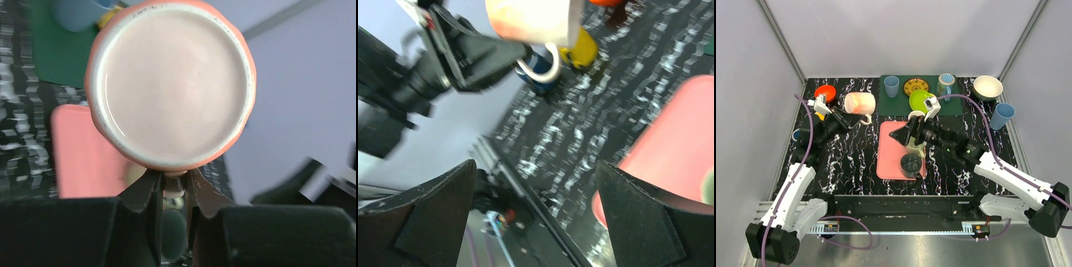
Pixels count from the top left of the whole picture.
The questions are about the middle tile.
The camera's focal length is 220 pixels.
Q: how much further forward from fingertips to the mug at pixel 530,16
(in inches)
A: 6.0 in.
